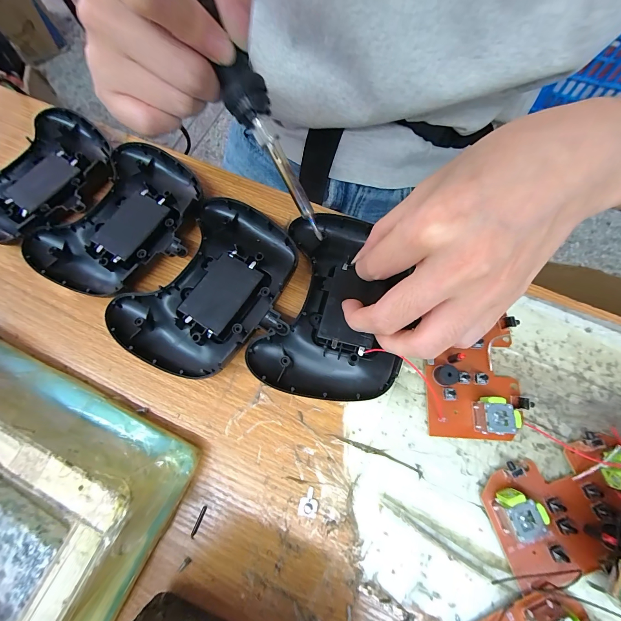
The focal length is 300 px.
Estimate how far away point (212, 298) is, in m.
0.192
